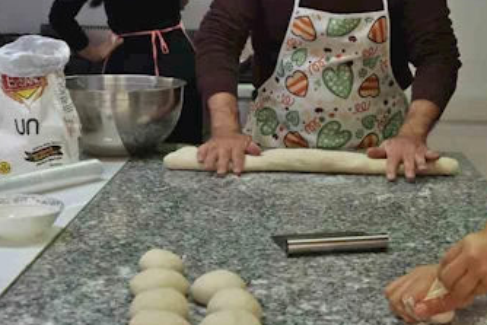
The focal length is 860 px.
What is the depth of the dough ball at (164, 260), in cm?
101.0
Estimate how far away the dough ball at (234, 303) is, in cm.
89.9
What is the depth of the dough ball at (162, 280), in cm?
94.7
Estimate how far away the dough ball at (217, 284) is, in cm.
95.8
